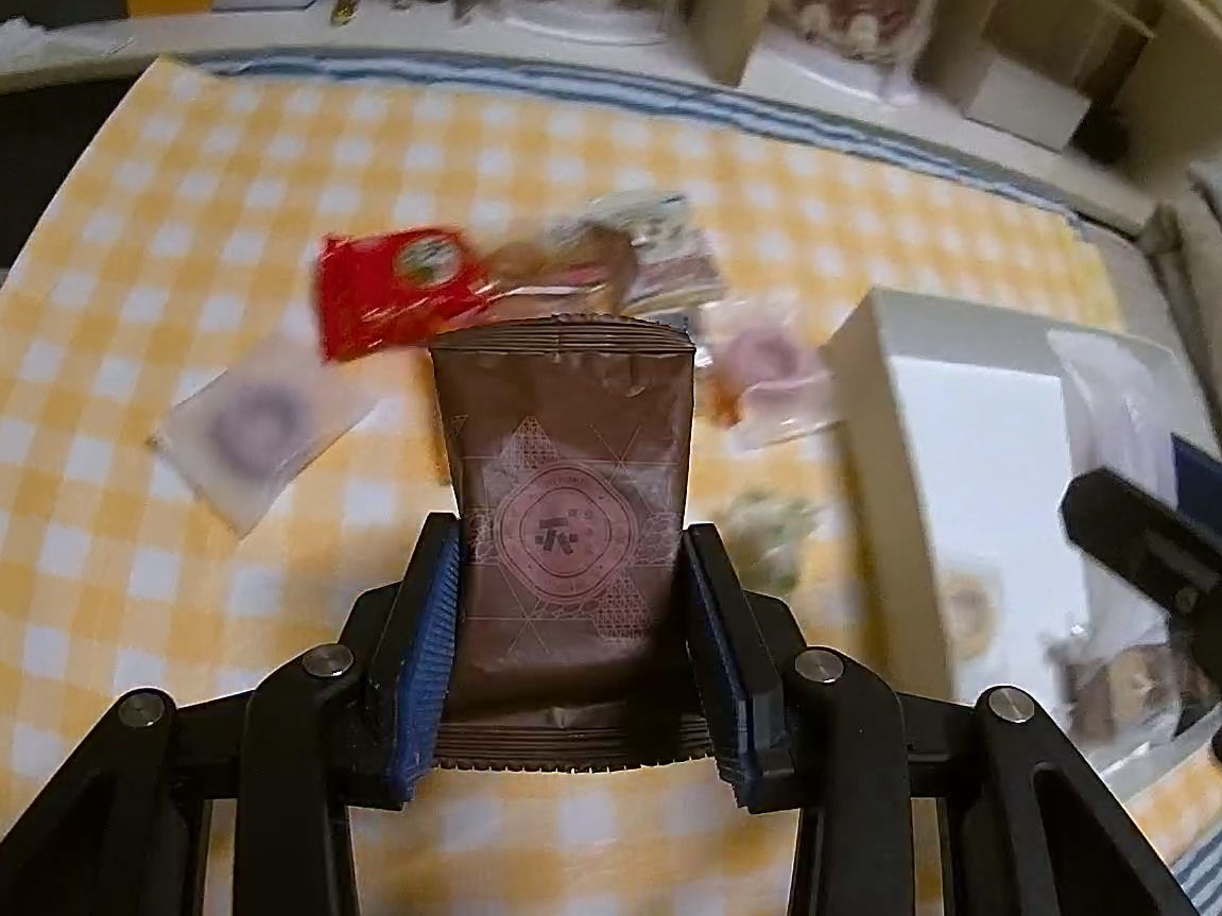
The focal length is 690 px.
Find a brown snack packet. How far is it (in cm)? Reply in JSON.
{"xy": [566, 421], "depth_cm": 11.3}
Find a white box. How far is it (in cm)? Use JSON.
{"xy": [996, 90], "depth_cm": 52.0}
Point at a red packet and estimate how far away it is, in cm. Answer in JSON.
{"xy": [395, 287], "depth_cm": 28.4}
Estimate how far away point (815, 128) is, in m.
0.447
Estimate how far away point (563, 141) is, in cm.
38.4
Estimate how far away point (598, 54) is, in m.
0.455
